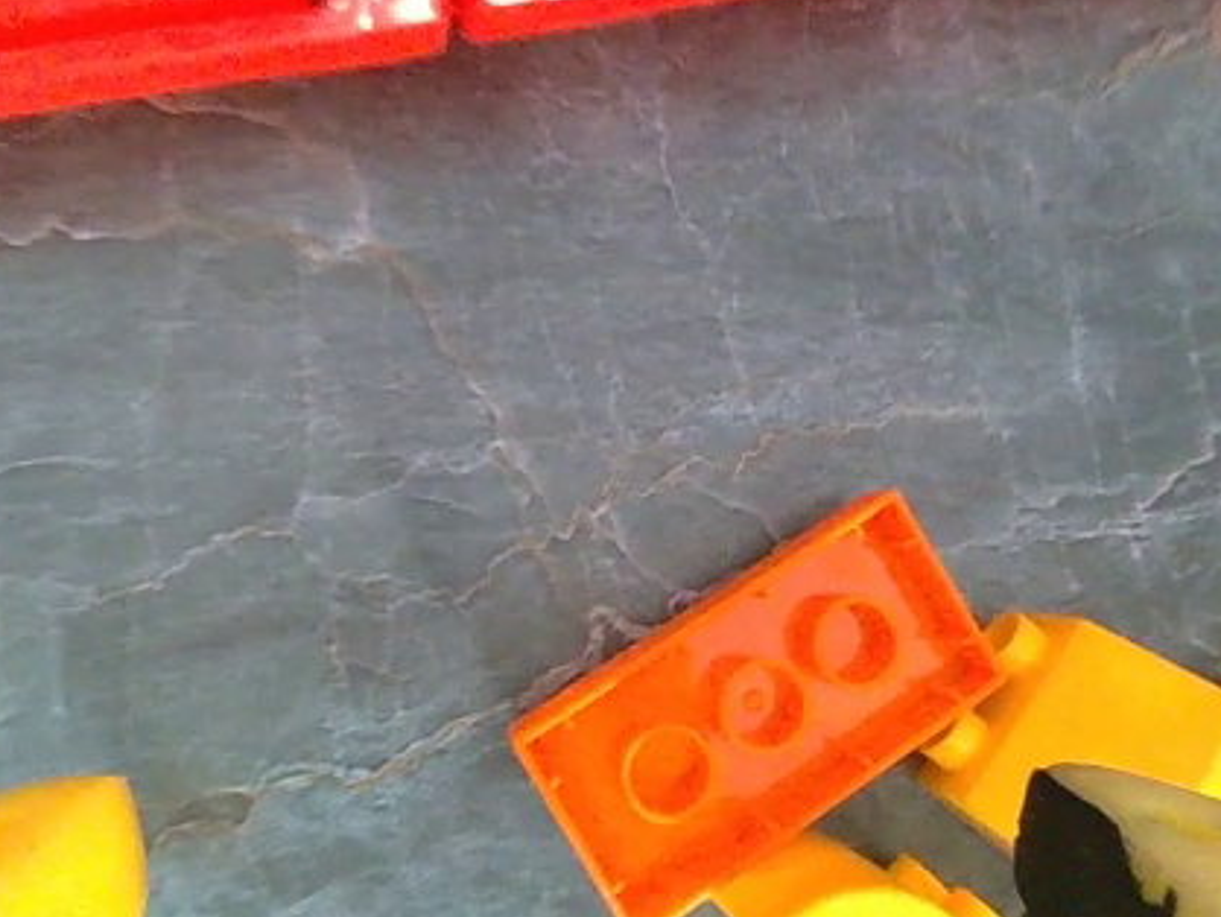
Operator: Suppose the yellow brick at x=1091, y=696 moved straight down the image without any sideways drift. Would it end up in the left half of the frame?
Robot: no
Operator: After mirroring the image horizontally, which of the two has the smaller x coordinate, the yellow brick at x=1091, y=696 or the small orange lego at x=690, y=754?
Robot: the yellow brick
